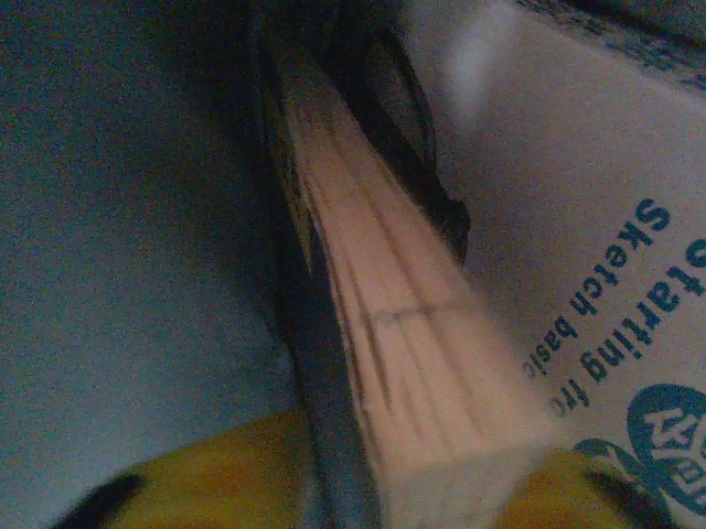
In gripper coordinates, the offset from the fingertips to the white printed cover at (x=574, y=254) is 3.7 centimeters right, 4.0 centimeters up and 0.3 centimeters forward.
